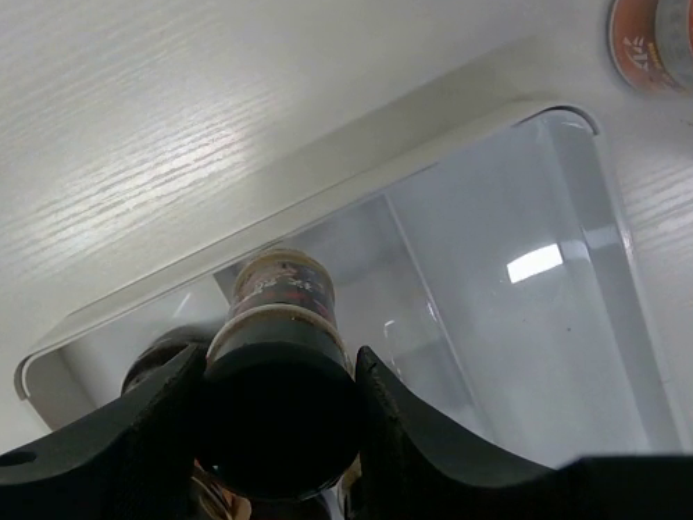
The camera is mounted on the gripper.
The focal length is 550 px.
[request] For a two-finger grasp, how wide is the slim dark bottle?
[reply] 3.2 centimetres.
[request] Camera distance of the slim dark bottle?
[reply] 11.9 centimetres.
